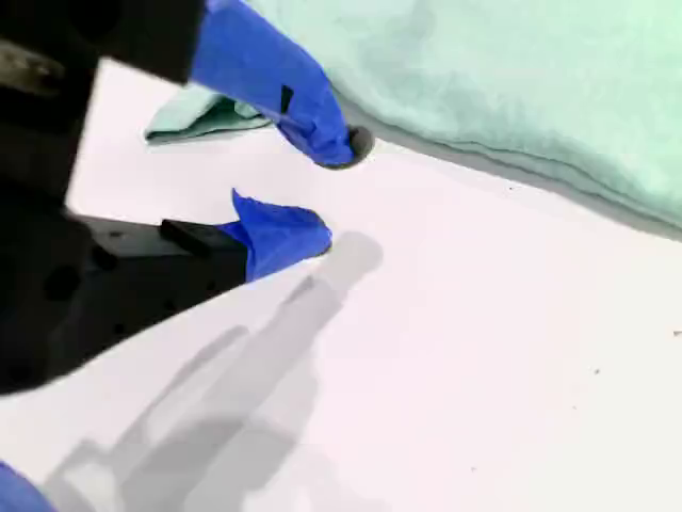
Operator: The surface at (493, 253) is how far from the surface at (35, 414) (cm)? Answer in JSON.
Robot: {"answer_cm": 19.3}
Operator: Between the surface at (640, 372) and the surface at (661, 248), what's the distance (cm)? Answer in JSON.
Robot: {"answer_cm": 3.9}
Operator: Looking at this photo, what's the depth of the surface at (661, 248) (cm)? Answer in JSON.
Robot: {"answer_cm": 12.4}
Operator: From the camera's point of view, is the surface at (35, 414) or the surface at (493, 253) farther away? Answer in JSON.
Robot: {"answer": "surface at (35, 414)"}
Operator: Please tell me the depth of the surface at (222, 326) as seen from the camera. Answer in cm. Answer in JSON.
Robot: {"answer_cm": 16.3}
Operator: I need to know which of the surface at (640, 372) and the surface at (494, 226) is farther from the camera. Answer in JSON.
Robot: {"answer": "surface at (494, 226)"}
